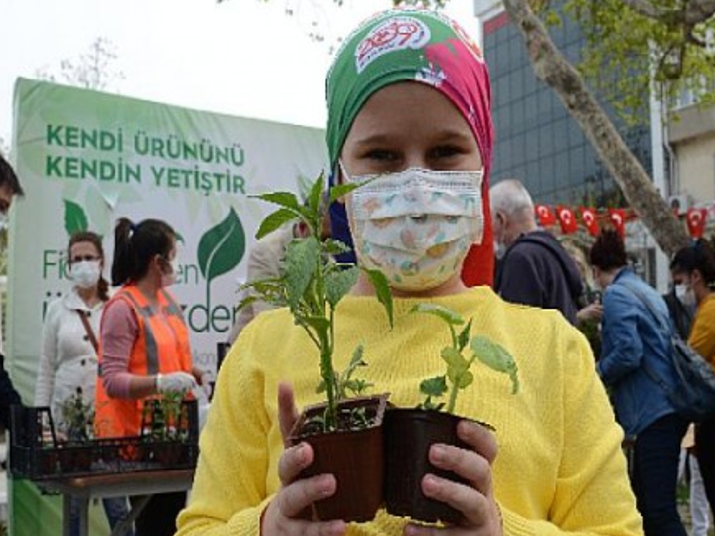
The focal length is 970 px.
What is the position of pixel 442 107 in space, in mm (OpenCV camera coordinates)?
(133, -249, 1517)

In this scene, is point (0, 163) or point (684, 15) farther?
point (684, 15)

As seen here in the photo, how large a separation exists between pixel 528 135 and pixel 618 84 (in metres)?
33.1

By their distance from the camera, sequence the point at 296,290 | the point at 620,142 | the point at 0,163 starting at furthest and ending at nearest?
the point at 620,142 > the point at 0,163 > the point at 296,290

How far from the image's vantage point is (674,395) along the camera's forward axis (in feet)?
16.4

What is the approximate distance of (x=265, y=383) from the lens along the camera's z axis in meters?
1.49

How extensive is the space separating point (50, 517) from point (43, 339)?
1.19 m

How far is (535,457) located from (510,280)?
3.26m

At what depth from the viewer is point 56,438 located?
13.3 ft

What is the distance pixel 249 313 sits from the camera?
546 centimetres

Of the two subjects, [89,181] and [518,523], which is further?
[89,181]

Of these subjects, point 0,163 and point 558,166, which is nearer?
point 0,163

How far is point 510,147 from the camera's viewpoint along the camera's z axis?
4896cm

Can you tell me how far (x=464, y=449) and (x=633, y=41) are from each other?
1412 centimetres

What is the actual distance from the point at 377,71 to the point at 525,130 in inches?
1882

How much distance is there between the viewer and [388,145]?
155 cm

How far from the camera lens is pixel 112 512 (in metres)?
5.89

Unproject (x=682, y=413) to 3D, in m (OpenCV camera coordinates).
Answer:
(1.67, 0.75, 5.00)

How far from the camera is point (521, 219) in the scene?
5240 millimetres

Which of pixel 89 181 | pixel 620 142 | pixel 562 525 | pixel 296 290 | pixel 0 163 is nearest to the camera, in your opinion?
pixel 296 290

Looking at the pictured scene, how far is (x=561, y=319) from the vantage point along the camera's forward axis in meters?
1.59

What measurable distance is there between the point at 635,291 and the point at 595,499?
4.03 metres

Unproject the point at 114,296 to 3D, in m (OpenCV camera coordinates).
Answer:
(-1.22, 0.14, 4.86)
